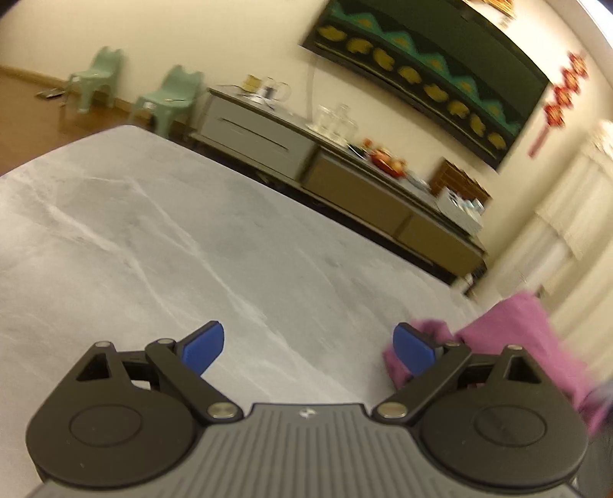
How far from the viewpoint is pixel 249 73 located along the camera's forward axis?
1.387 meters

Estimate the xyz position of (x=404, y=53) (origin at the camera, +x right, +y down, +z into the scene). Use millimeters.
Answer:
(505, -1095, 1153)

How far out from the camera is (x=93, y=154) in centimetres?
37.5

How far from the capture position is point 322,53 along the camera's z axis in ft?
4.021

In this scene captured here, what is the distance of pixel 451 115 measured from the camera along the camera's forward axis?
1.308 meters

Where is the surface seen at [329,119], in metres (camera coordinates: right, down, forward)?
(0.102, -0.716, 1.329)

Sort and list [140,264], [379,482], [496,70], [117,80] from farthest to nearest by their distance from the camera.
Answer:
[117,80] → [496,70] → [140,264] → [379,482]

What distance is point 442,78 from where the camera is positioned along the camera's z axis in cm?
119.5

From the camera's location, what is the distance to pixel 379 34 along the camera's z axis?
1.116 m

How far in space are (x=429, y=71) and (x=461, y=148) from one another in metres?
0.527

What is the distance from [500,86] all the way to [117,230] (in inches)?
72.62

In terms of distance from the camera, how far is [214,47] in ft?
4.260

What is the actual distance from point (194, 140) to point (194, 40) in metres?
0.698

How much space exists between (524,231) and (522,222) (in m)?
0.205

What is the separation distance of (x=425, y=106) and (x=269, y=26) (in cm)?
100.0

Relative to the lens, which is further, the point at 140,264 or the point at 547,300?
the point at 547,300

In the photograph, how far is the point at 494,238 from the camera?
174.9 centimetres

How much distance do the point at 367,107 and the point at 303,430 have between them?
5.539ft

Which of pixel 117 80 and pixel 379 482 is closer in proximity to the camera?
pixel 379 482

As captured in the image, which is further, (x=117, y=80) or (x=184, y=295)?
(x=117, y=80)

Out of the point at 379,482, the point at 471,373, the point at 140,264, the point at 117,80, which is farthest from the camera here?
the point at 117,80

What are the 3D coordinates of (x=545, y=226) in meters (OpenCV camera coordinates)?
(1.491, -0.216, 1.335)

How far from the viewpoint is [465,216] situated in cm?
135.7
